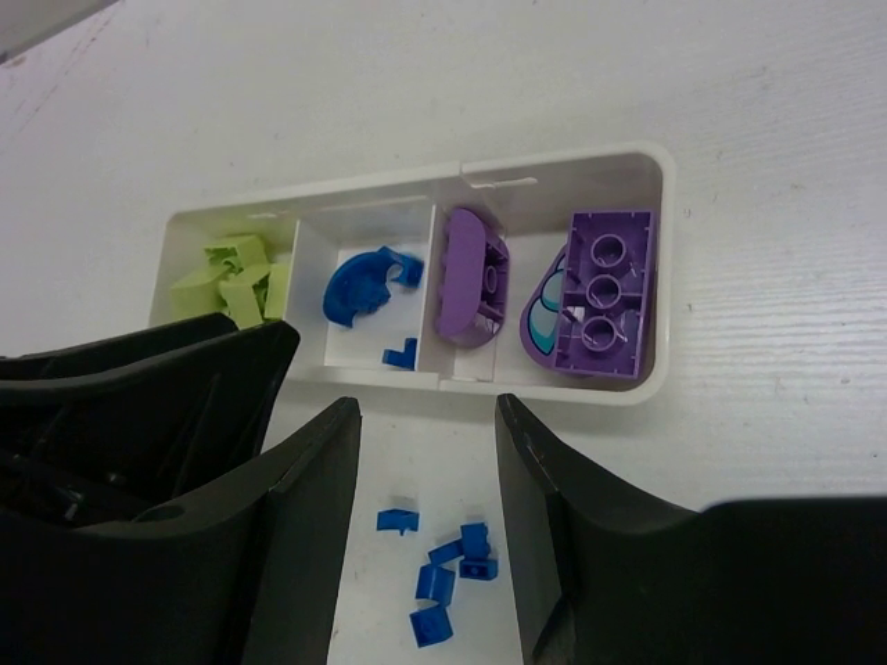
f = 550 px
> Please find the distance between the small blue lego located at (433, 629) and the gripper's fingertips.
A. 2.4 cm
B. 4.5 cm
C. 16.7 cm
D. 8.7 cm
C.
